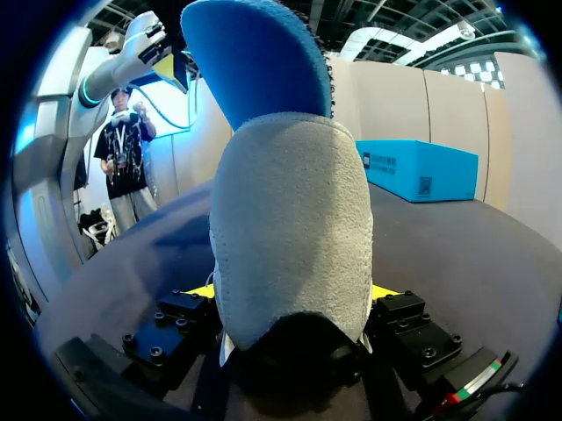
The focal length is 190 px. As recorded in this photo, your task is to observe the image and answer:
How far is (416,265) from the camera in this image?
163 millimetres

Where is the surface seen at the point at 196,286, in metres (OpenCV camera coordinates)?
(-0.094, 0.068, 0.152)

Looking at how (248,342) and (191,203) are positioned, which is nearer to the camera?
(248,342)

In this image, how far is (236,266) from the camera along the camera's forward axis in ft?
0.20

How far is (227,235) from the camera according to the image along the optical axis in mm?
62

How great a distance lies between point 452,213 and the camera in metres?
0.28

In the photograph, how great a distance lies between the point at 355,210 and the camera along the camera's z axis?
6.4 cm

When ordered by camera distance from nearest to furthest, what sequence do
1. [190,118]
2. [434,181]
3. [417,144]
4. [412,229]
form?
1. [412,229]
2. [417,144]
3. [434,181]
4. [190,118]

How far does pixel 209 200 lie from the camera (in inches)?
17.97

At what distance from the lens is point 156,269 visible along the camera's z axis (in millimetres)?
171

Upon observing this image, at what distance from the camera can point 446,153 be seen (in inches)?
12.29

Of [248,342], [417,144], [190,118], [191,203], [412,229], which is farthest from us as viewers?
[190,118]

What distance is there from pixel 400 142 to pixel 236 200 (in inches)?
17.38

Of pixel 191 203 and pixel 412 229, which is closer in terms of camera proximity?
pixel 412 229

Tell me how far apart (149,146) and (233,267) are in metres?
2.32

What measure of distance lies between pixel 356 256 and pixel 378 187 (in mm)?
499

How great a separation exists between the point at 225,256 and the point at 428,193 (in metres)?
0.45

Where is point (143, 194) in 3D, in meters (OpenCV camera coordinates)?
(-1.161, -0.167, 1.079)

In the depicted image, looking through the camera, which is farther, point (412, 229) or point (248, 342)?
point (412, 229)

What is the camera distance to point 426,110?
4.320 feet

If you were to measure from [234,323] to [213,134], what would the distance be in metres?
1.97

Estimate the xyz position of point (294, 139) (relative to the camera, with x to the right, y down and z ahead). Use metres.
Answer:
(0.000, -0.025, 0.058)

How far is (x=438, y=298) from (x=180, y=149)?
82.21 inches
